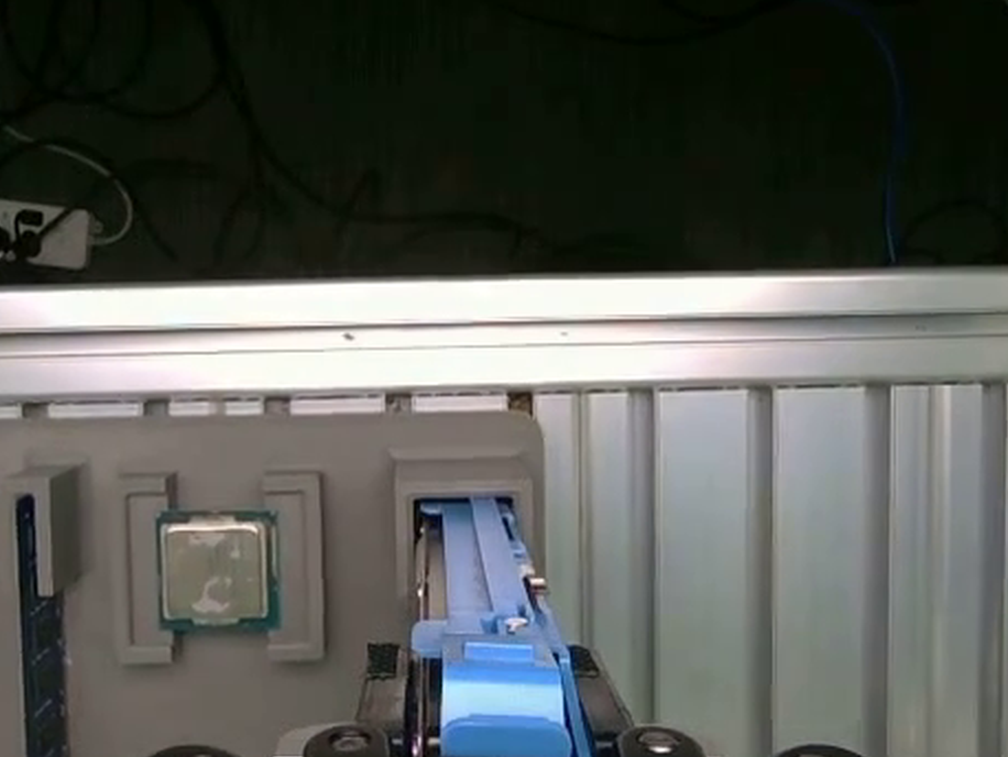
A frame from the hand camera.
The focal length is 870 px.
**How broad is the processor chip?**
Approx. 3.4 centimetres

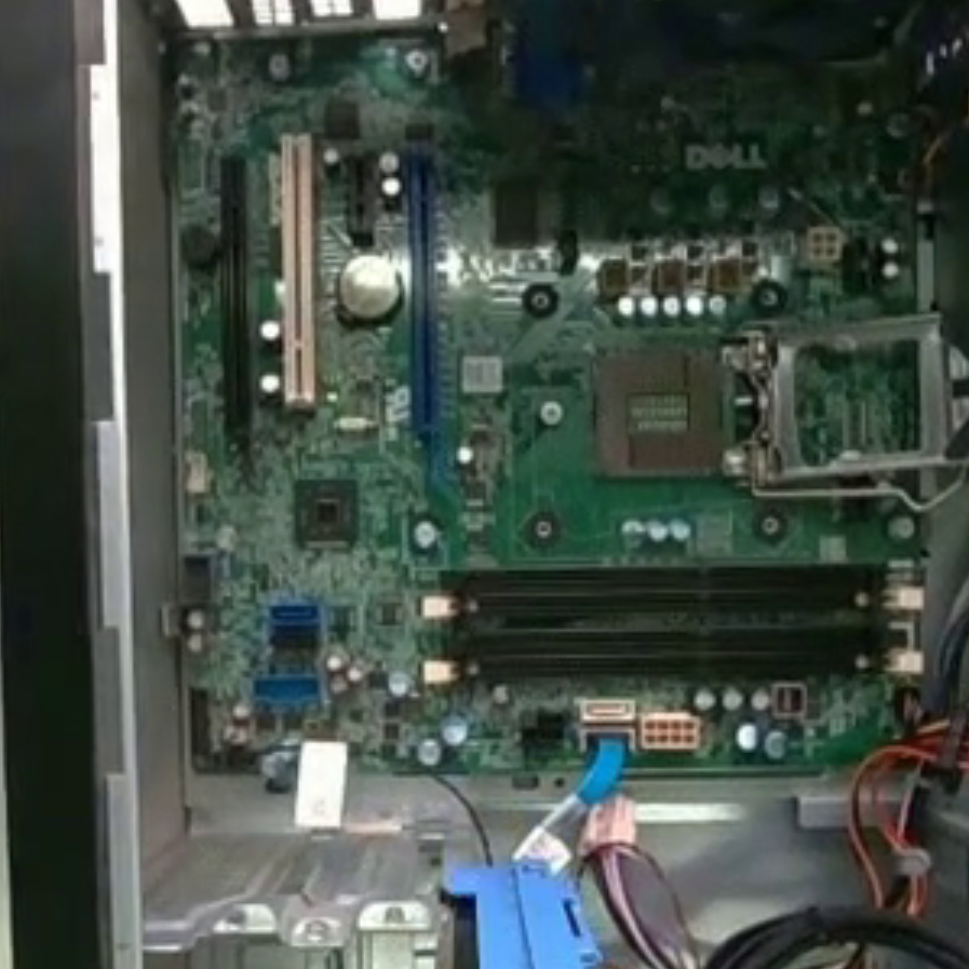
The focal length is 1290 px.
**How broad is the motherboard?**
Approx. 24.6 centimetres

